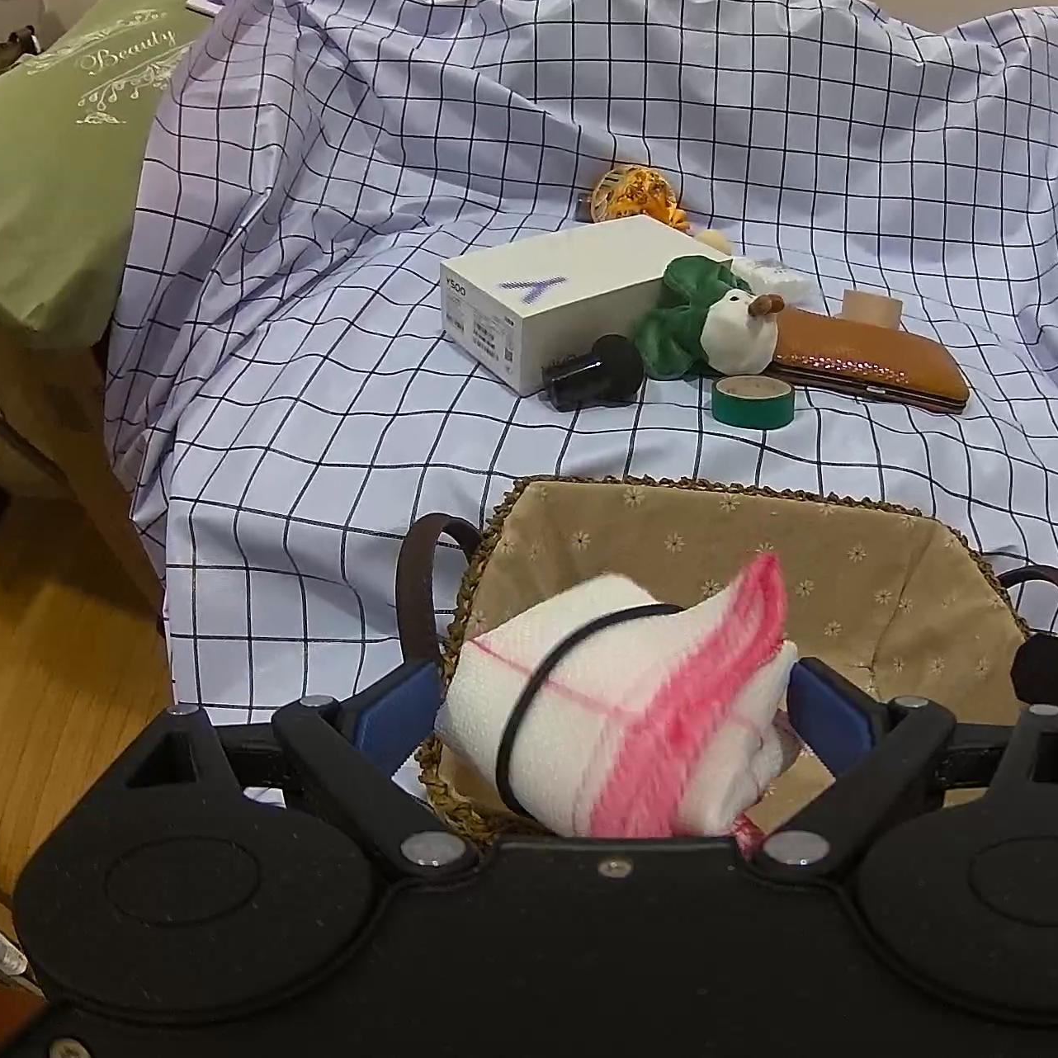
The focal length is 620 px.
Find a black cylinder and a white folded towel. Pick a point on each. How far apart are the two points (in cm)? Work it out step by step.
Black cylinder: pixel (596, 382), depth ≈ 33.9 cm
White folded towel: pixel (596, 729), depth ≈ 11.1 cm
Offset in the image plane ≈ 11.9 cm
Depth offset = 33.9 − 11.1 = 22.8 cm
Total distance = √(offset in the image plane² + depth offset²) = √(11.9² + 22.8²) = 25.7 cm
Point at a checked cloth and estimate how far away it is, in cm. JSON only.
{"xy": [777, 110], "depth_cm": 47.4}
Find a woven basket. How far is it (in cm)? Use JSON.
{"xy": [860, 555], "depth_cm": 30.2}
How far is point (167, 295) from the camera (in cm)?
33.1
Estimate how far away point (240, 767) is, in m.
0.080
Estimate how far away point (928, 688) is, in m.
0.274
